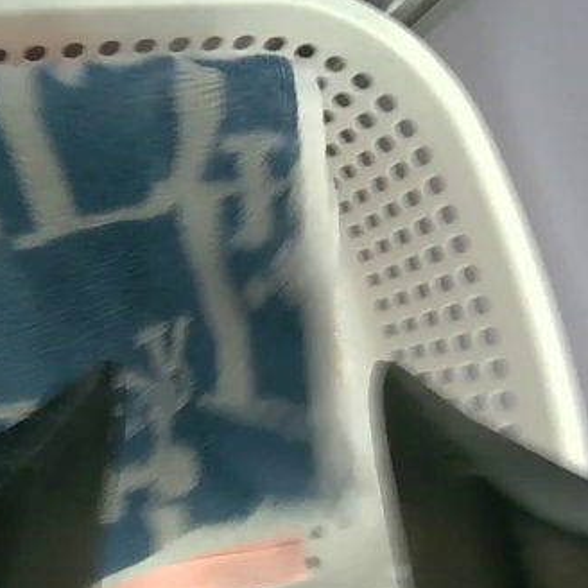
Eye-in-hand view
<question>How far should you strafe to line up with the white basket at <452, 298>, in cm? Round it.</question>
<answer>7 centimetres right</answer>
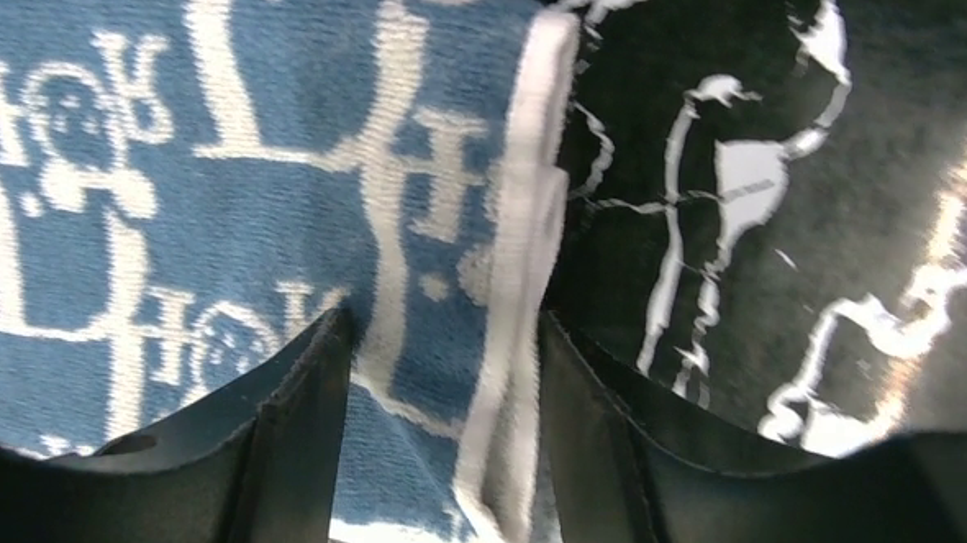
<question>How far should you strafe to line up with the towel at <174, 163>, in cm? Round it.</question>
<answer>6 centimetres left</answer>
